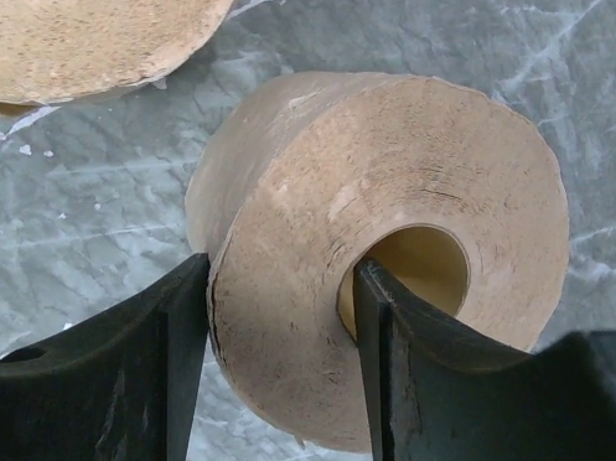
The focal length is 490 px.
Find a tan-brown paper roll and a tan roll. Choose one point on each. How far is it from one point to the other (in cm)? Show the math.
Tan-brown paper roll: at (326, 164), depth ≈ 11.8 cm
Tan roll: at (29, 11), depth ≈ 9.4 cm
Gap in the image plane ≈ 6.5 cm
Depth gap = 11.8 − 9.4 = 2.4 cm
Distance = √(gap in the image plane² + depth gap²) = √(6.5² + 2.4²) = 6.9 cm
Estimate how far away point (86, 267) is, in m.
0.216
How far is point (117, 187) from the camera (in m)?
0.210
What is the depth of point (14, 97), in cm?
9.7
